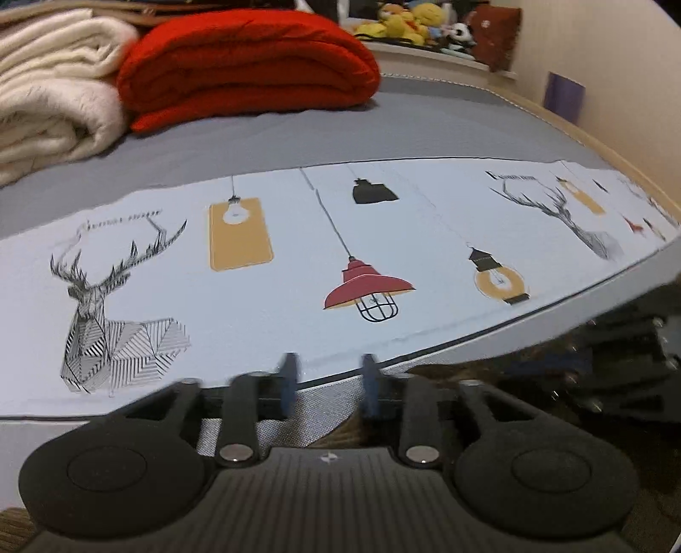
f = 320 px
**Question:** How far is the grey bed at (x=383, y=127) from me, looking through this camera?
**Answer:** 0.580 metres

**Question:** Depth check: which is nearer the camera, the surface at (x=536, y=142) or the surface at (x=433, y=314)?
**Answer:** The surface at (x=433, y=314)

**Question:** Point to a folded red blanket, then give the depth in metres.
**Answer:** (x=251, y=64), 0.515 metres

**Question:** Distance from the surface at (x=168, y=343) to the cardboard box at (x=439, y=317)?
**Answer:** Not in frame

